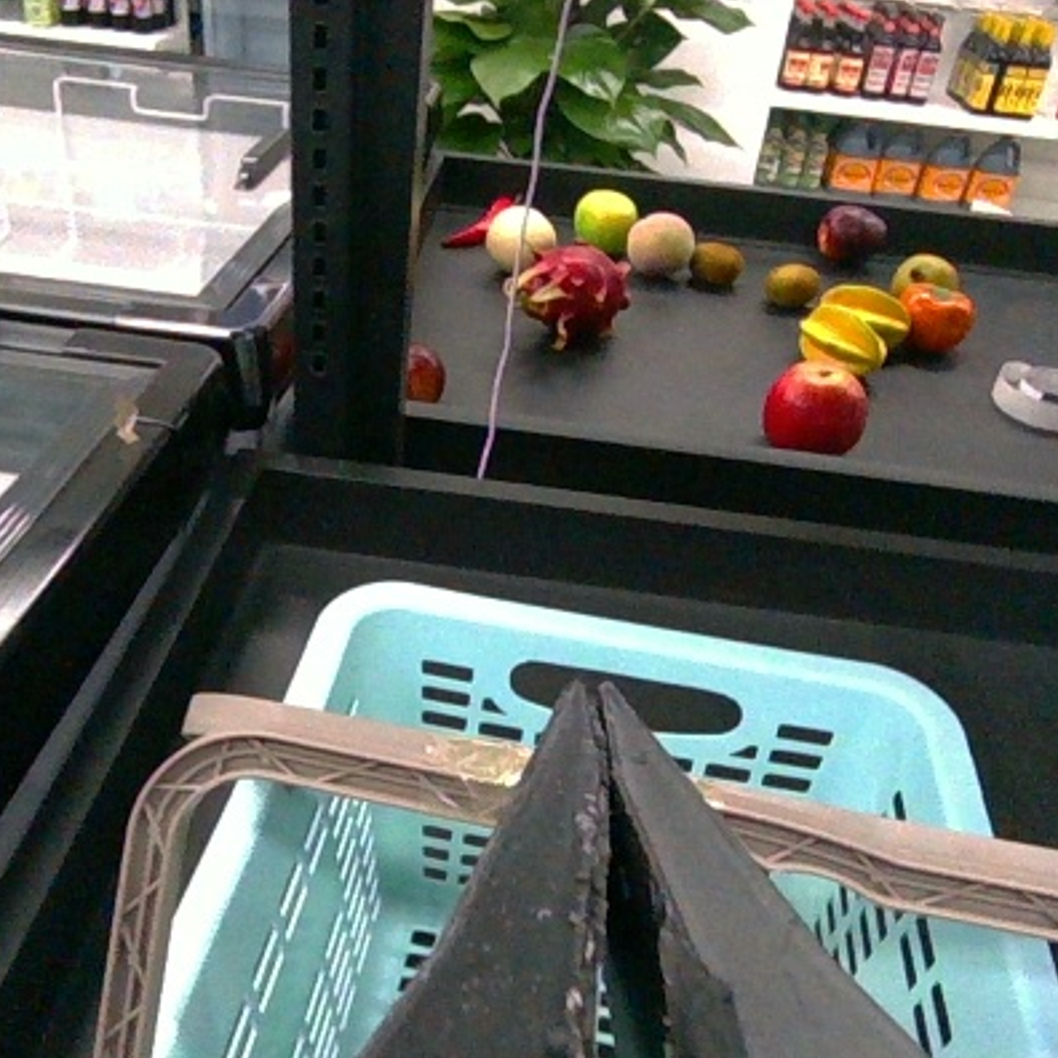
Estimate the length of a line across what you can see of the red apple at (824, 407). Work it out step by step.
Real size ≈ 9.2 cm
Endpoints: (766, 400), (867, 413)
Size in pixels = √((867 − 766)² + (413 − 400)²) = 102 px
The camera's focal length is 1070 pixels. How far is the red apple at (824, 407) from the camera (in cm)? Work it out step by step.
Depth = focal length × real size ÷ size in pixels = 1070 × 9.2 ÷ 102 = 96.5 cm
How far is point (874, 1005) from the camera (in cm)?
6.3
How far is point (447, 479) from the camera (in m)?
0.818
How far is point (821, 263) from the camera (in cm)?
142.3
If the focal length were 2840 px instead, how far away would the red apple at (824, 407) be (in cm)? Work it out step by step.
Depth = focal length × real size ÷ size in pixels = 2840 × 9.2 ÷ 102 = 256.2 cm
